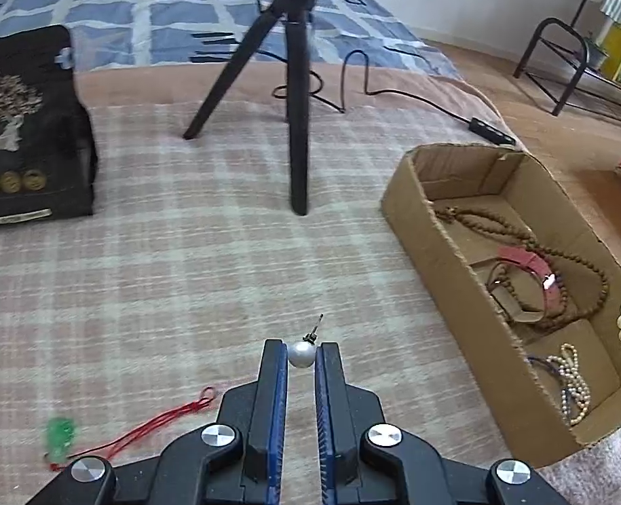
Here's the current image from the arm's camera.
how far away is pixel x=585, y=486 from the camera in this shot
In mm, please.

229 mm.

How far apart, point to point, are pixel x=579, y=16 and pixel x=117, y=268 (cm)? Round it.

215 cm.

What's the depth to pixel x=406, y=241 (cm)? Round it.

33 cm.

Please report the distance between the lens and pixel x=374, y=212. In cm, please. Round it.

36 cm.

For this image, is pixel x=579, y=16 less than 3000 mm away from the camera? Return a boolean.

True

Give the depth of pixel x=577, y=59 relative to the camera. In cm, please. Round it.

147 cm.

